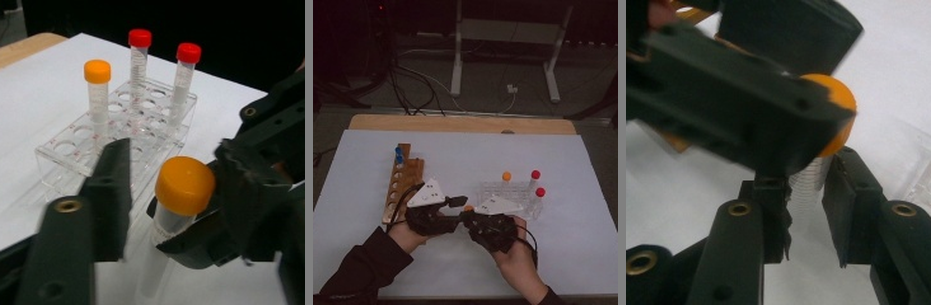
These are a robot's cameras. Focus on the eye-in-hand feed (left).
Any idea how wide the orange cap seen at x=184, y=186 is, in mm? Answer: It's about 21 mm across.
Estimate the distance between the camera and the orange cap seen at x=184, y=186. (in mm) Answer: I'd say 98 mm.
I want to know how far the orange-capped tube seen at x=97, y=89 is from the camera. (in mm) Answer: 220 mm.
